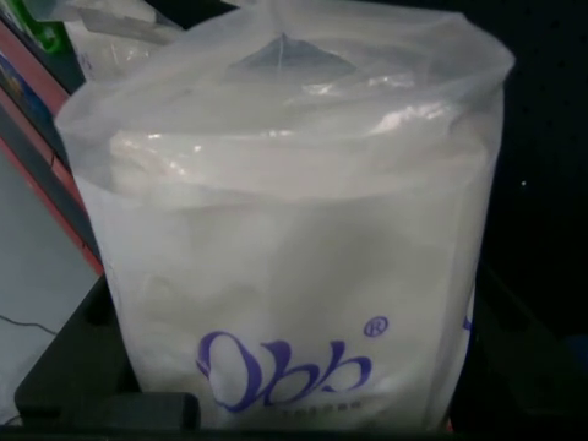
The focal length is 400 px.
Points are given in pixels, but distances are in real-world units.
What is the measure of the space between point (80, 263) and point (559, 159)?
4.597 feet

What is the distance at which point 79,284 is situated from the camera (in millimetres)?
1319

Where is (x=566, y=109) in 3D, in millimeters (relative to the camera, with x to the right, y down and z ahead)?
(191, -79, 302)

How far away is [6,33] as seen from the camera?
0.56 metres

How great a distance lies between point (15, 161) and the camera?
4.426ft

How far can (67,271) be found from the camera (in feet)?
4.34

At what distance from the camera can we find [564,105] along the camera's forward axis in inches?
11.90

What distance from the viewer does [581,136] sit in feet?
1.00

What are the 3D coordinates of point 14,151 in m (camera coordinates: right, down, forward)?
(-0.984, -0.244, 1.326)

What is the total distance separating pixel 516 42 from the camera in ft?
1.00

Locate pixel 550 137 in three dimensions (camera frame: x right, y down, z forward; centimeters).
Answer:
(19.1, -6.2, 31.9)

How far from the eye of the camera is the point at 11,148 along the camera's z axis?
1.33 meters

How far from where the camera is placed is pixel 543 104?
0.31 meters
